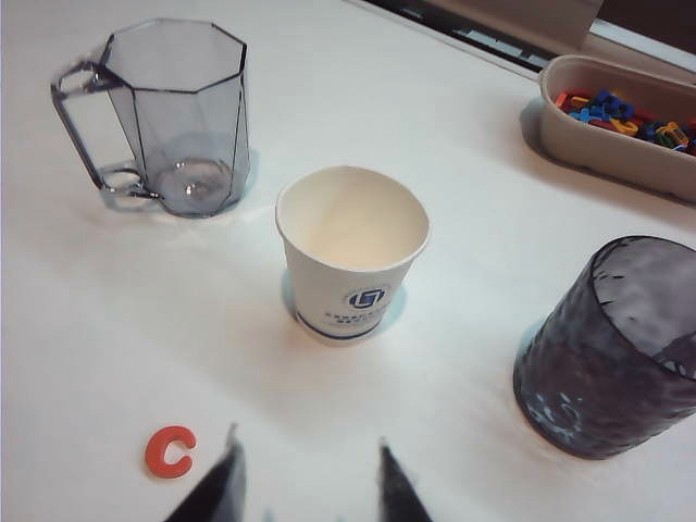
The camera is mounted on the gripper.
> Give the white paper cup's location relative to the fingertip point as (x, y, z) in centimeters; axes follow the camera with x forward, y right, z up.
[19.0, 0.9, 5.5]
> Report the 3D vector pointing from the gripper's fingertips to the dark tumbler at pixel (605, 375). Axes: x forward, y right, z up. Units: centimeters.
[11.6, 11.6, -1.2]
